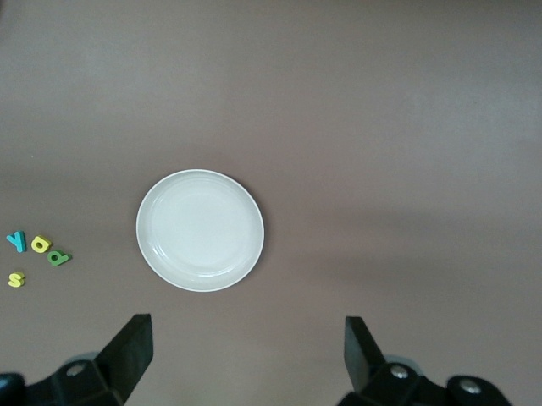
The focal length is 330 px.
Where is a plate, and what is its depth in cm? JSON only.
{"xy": [200, 223], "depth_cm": 52.6}
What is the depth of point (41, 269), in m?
0.55
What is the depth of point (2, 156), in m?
0.51
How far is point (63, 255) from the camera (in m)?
0.54
